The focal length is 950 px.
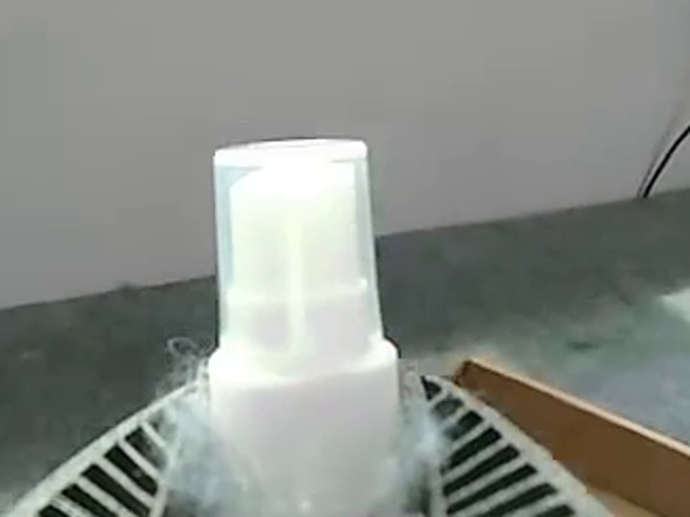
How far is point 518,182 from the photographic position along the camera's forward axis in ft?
2.26

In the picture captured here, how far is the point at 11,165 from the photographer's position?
19.38 inches

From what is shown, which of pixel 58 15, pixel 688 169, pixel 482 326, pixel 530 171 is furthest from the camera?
pixel 688 169

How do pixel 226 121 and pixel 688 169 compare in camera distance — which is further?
pixel 688 169

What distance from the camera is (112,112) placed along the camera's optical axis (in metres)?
0.50

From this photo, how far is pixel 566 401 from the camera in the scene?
0.48 metres

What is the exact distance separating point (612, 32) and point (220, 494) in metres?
0.60

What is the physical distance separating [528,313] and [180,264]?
22.2 centimetres

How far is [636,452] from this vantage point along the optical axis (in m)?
0.47

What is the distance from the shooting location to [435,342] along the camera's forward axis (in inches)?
22.64

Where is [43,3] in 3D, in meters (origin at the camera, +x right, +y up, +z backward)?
(-0.146, 0.123, -0.452)

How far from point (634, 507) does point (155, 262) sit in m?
0.30

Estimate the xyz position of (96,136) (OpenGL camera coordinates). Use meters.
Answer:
(-0.134, 0.066, -0.506)

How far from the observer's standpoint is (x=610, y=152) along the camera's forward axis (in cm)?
71.8

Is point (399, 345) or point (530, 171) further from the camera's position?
point (530, 171)

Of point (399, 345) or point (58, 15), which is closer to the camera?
point (58, 15)

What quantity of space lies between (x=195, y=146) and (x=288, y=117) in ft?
0.19

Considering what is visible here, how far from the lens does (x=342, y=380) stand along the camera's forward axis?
0.352ft

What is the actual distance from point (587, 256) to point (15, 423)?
40.4 centimetres

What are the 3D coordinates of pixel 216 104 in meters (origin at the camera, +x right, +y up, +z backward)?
(-0.072, 0.087, -0.531)

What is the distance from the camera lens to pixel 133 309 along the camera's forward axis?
557mm

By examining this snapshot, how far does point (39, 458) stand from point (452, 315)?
0.876 feet

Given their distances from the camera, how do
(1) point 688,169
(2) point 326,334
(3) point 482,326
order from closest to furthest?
(2) point 326,334 < (3) point 482,326 < (1) point 688,169
